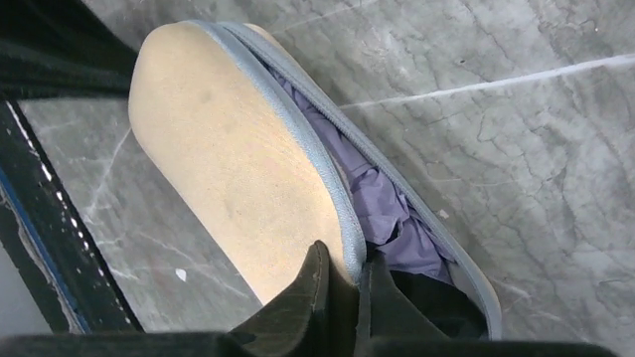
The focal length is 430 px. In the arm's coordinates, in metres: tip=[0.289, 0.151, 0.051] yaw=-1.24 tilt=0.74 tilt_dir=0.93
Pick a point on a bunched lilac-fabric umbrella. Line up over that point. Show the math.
Bunched lilac-fabric umbrella: pixel (383, 212)
Spot straight below the gripper: (406, 220)
Error right in the image ~ 0.003 m
Error up in the image ~ 0.012 m
Image right, in the arm's axes = (cos(yaw), sin(yaw)) = (cos(-1.24), sin(-1.24)) = (0.325, -0.946)
Image up, in the arm's axes = (-sin(yaw), cos(yaw)) = (0.946, 0.325)
Move = error right * image right + error up * image up = 0.003 * (0.325, -0.946) + 0.012 * (0.946, 0.325) = (0.012, 0.001) m
New position = tip + move = (0.289, 0.151) + (0.012, 0.001) = (0.301, 0.152) m
Distance to move = sqrt(0.012**2 + 0.001**2) = 0.012 m
Already lined up (within 0.02 m)? 0.012 < 0.02, so yes
